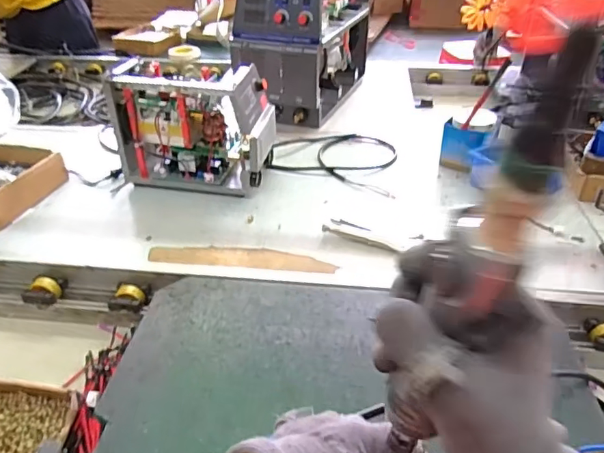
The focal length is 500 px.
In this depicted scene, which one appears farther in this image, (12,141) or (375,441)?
(12,141)

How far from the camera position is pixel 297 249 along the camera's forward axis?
86.0cm

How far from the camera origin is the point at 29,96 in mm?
1644

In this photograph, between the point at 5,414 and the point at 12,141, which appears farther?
the point at 12,141

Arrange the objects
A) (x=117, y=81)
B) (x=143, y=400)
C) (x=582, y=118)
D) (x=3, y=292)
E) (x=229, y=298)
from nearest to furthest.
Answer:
(x=143, y=400) < (x=229, y=298) < (x=3, y=292) < (x=117, y=81) < (x=582, y=118)

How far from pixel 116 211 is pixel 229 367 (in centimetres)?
46.9

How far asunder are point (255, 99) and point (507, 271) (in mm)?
808

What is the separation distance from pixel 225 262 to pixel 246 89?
0.33m

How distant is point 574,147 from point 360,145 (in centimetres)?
45.7

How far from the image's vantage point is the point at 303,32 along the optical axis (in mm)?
1158

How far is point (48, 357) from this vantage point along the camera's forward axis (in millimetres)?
779

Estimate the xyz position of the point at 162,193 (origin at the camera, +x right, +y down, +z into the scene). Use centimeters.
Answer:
(-29.1, -6.9, 103.7)

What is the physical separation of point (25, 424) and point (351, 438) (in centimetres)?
51.6

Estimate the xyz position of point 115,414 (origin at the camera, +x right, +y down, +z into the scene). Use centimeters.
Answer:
(-22.2, 22.3, 59.7)

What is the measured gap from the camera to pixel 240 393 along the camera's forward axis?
62.8 centimetres

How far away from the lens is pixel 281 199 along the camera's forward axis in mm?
999

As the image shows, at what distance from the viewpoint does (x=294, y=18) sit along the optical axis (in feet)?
3.79

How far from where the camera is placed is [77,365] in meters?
0.78

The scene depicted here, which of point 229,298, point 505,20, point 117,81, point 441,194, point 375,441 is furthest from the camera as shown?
point 505,20

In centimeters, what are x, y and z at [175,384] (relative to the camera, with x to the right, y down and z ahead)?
(-16.0, 19.8, 63.3)

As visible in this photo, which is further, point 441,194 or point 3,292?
point 441,194

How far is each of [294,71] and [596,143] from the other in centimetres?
66.7

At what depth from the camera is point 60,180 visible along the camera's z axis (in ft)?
3.43
